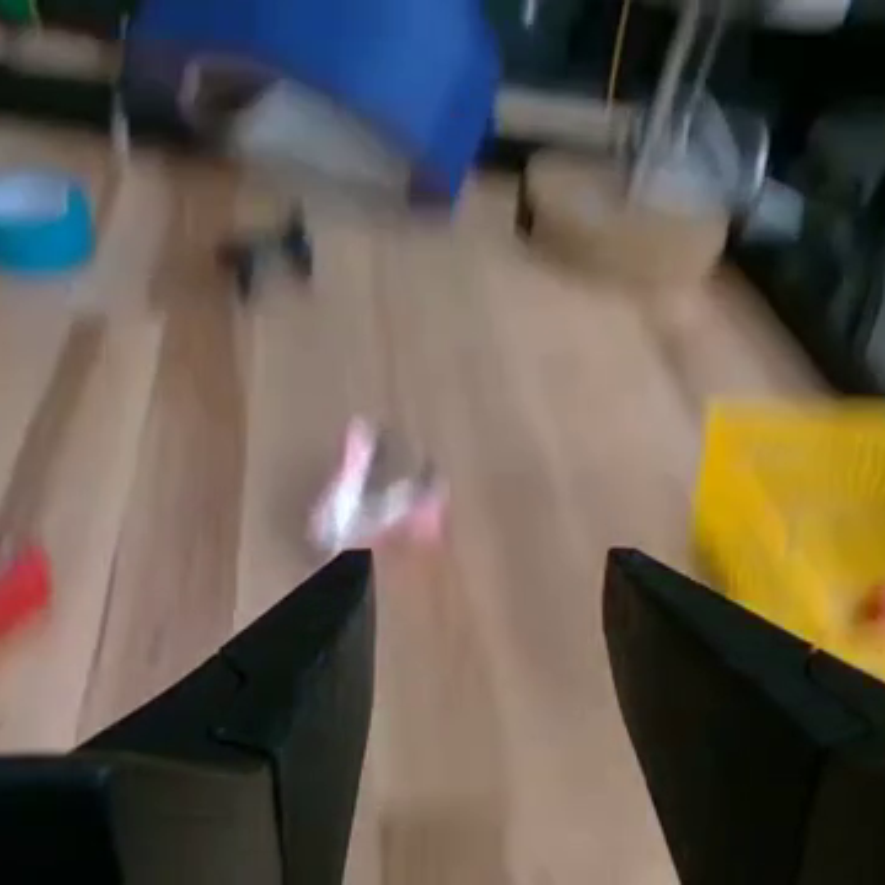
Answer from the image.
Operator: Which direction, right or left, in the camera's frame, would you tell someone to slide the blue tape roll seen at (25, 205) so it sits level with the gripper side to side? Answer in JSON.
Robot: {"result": "right"}
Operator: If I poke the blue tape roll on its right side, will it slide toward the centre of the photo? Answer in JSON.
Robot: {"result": "no"}
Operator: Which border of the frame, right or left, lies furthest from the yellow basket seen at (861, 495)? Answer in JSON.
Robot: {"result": "left"}
